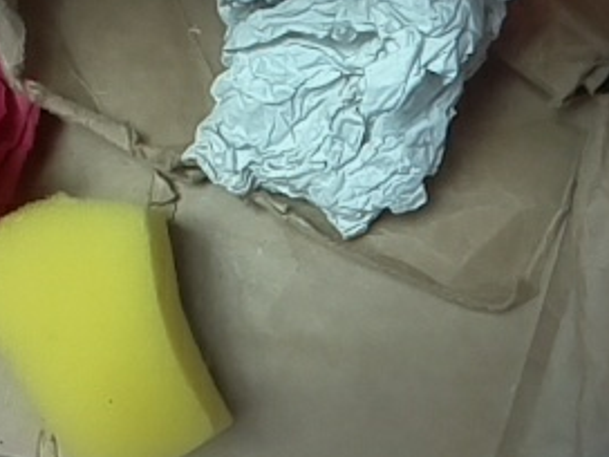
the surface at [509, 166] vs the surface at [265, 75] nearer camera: the surface at [265, 75]
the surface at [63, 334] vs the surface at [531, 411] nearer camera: the surface at [63, 334]
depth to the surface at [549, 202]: 0.160 m
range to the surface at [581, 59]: 0.149 m
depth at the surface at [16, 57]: 0.146 m
